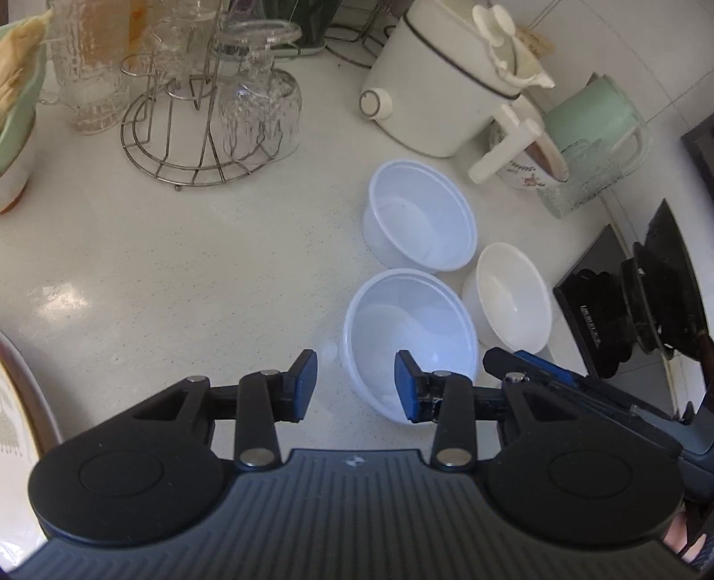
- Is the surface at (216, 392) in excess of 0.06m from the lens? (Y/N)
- Y
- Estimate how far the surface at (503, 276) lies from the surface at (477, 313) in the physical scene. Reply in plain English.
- roughly 0.091m
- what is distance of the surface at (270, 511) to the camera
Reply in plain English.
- It's 0.044m away.
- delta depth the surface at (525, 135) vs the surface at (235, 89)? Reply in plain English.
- Just about 0.107m.
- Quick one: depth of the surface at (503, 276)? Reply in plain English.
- Its depth is about 0.350m.
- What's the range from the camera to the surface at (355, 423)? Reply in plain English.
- Estimated at 0.243m.
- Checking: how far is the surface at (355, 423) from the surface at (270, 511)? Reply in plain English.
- Roughly 0.211m in a straight line.
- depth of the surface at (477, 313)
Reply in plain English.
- 0.287m or so.
